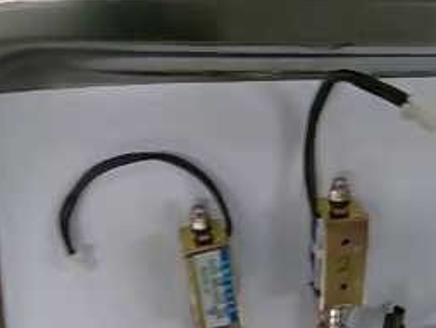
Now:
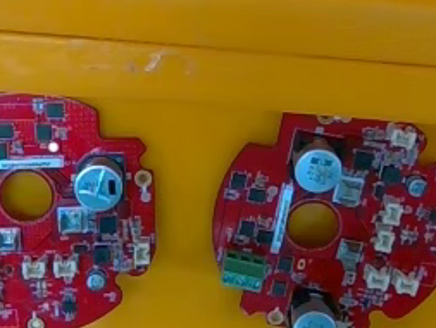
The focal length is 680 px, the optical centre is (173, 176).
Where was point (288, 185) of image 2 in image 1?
out of view
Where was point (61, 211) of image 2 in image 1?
out of view
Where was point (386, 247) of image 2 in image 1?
out of view
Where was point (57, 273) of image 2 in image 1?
out of view
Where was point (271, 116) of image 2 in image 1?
out of view
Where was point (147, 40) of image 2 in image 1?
out of view
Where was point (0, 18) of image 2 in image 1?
out of view
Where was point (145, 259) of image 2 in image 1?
out of view
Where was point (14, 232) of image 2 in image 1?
out of view
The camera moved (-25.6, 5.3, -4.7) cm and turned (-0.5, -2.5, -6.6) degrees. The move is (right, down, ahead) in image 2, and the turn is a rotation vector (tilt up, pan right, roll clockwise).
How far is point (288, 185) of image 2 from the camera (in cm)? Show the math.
Match in image 1: out of view, so can't triangulate
Depth by eye ≈ 24.9 cm
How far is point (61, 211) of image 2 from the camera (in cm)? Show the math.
Match in image 1: out of view, so can't triangulate
Depth by eye ≈ 24.5 cm
